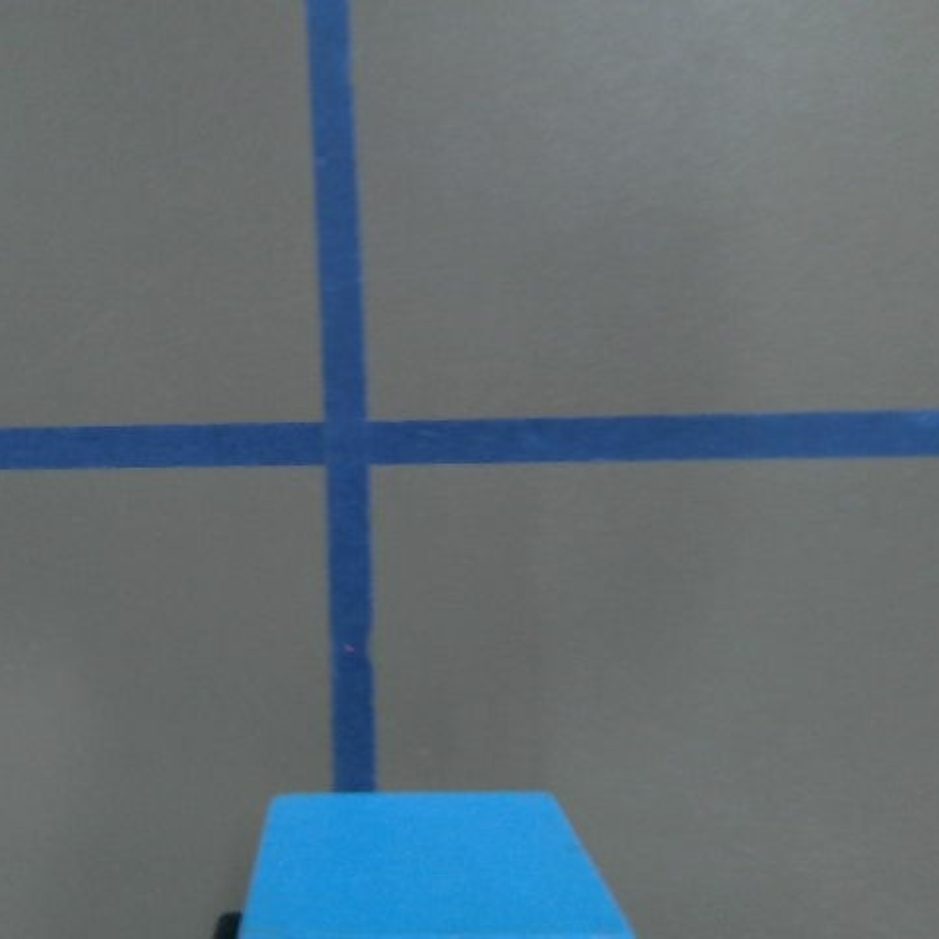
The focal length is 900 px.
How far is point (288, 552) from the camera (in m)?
0.210
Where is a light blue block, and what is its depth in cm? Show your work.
Location: (441, 865)
Opposite edges: (257, 865), (591, 865)
Apparent size = 591 - 257 = 334 px
Physical size ≈ 4.8 cm
Distance from the camera = focal length × physical size / apparent size = 900 × 4.8 / 334 = 12.9 cm
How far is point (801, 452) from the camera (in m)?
0.197
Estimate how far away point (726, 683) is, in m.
0.199
